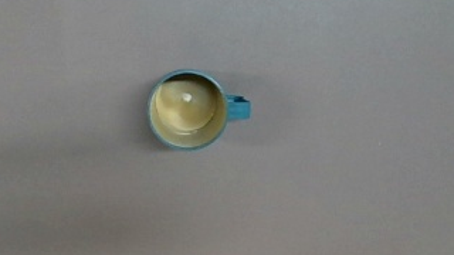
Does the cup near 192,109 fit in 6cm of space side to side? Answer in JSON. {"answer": false}
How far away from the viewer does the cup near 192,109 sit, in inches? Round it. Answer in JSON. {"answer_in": 25}
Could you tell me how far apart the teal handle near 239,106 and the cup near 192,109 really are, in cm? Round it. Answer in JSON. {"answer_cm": 6}
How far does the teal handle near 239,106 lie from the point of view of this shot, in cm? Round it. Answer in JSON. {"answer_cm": 62}
